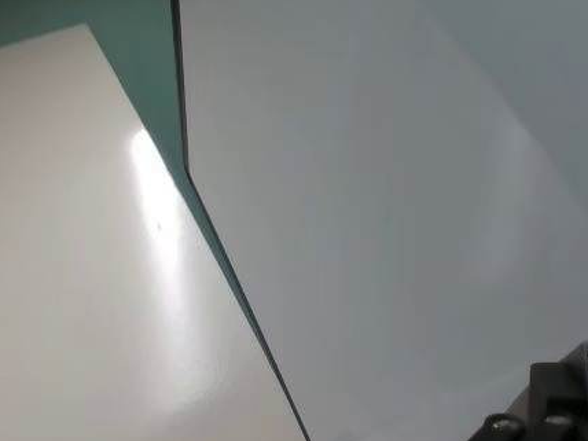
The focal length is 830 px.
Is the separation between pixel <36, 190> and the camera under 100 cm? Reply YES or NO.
NO.
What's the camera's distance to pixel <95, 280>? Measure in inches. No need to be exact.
56
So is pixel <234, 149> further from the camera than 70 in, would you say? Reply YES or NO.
NO.
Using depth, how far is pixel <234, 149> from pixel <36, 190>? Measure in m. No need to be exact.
0.92
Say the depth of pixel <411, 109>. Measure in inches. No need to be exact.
14
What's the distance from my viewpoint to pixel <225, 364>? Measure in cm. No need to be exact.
132
